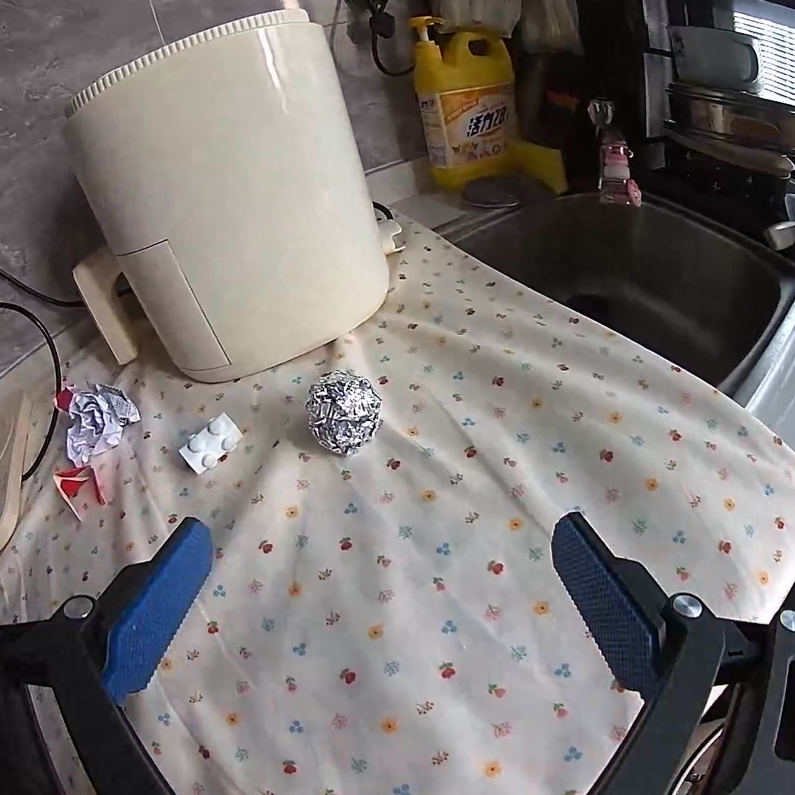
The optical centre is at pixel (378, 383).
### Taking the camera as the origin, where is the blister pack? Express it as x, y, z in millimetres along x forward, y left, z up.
(269, 110, -32)

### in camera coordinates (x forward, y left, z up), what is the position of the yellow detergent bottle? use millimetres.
(438, -107, 360)

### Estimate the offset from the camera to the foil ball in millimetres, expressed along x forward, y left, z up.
(248, 19, -16)

